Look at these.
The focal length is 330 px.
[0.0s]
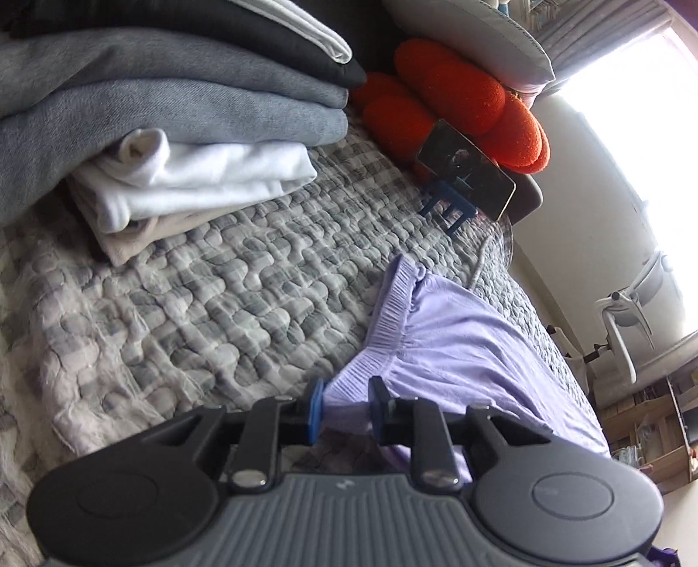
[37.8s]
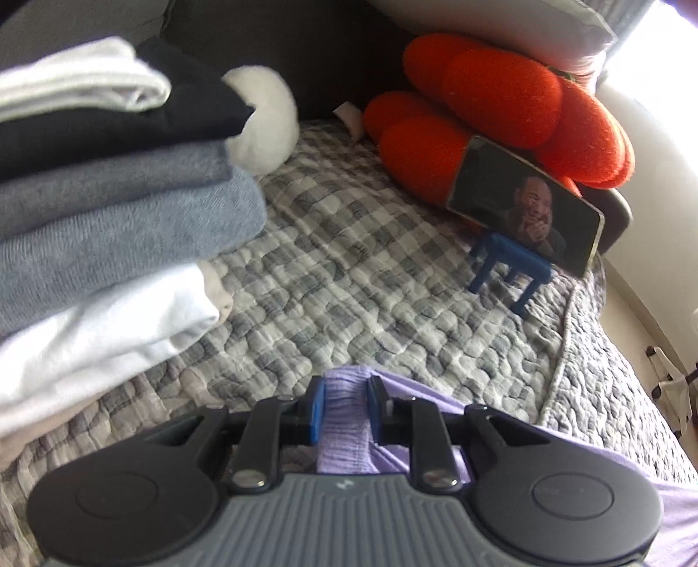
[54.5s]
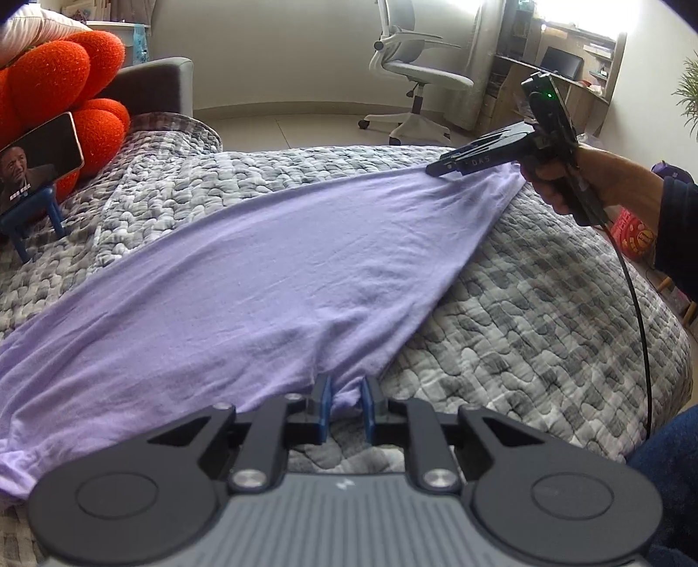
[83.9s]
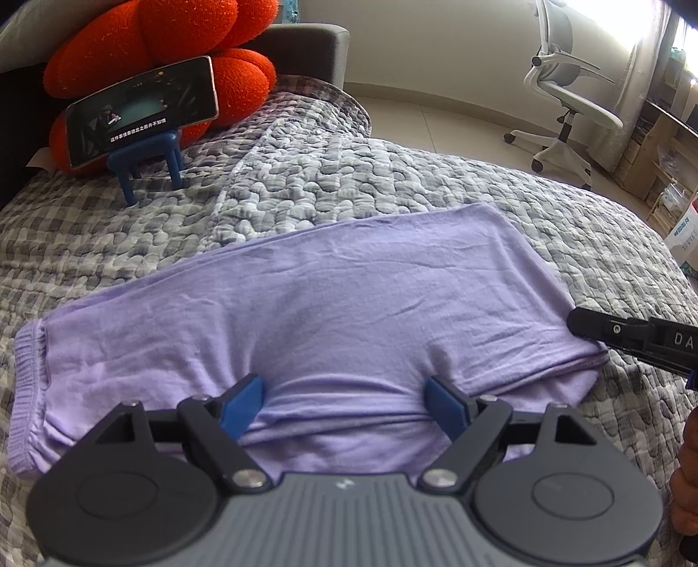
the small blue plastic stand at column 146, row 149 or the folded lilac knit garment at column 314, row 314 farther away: the small blue plastic stand
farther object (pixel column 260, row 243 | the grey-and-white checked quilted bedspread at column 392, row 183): the grey-and-white checked quilted bedspread at column 392, row 183
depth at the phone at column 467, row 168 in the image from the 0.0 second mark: 40.9 centimeters
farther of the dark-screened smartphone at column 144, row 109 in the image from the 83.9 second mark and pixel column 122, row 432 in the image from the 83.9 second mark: the dark-screened smartphone at column 144, row 109 in the image from the 83.9 second mark
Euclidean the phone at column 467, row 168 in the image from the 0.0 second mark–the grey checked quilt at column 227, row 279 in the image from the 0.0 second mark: 36.9 centimeters
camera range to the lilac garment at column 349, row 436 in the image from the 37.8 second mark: 14.3 centimeters
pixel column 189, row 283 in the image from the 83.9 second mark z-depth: 18.2 centimeters
